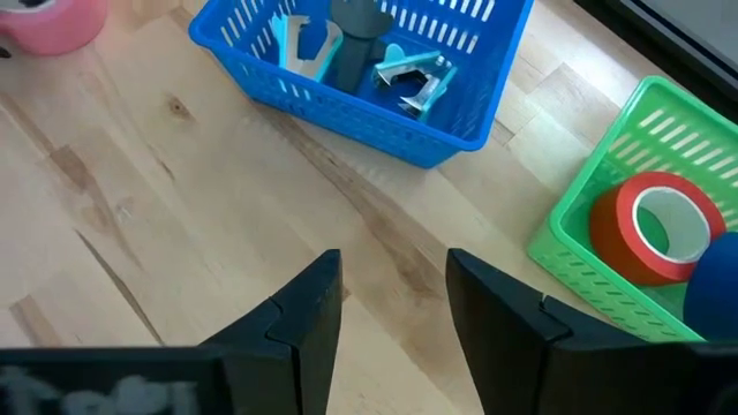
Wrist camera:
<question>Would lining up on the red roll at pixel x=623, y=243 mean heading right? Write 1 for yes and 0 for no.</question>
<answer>1</answer>
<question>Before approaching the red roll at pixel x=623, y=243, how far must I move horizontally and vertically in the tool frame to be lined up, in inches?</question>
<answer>Move the gripper 4.8 inches right and 1.2 inches down.</answer>
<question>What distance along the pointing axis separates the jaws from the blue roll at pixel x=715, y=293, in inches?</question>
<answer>The blue roll at pixel x=715, y=293 is 2.0 inches ahead.</answer>
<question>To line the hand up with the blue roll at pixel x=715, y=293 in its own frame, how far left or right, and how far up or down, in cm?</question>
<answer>Move 15.1 centimetres right and 4.3 centimetres down.</answer>
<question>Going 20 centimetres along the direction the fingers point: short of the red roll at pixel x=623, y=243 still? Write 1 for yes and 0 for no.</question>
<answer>0</answer>
